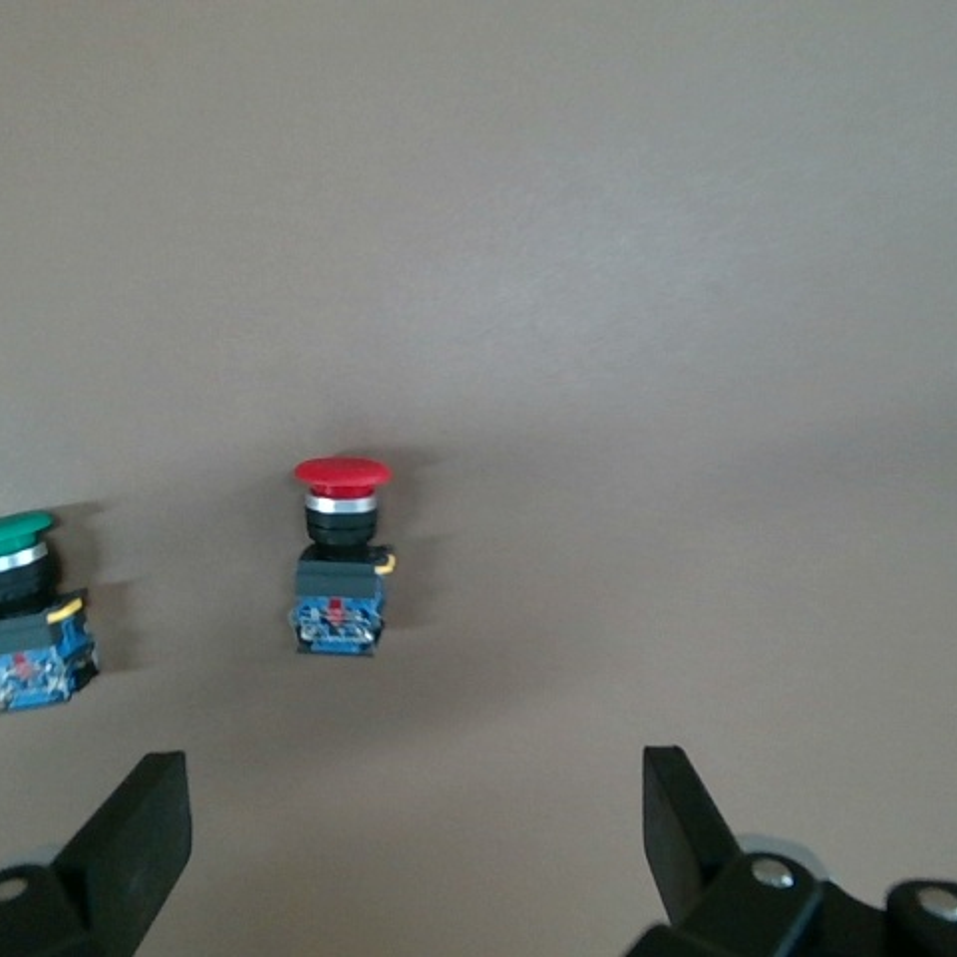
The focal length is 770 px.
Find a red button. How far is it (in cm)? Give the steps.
Position in the image: (339, 477)
Edge pixels: (298, 477), (389, 477)
Span in pixels = 389 - 298 = 91 px
Actual span: about 3.6 cm
Depth = focal length * actual span / span in pixels = 770 * 3.6 / 91 = 30.5 cm
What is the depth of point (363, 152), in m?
0.313
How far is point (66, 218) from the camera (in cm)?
31.7
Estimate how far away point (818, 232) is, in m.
0.316
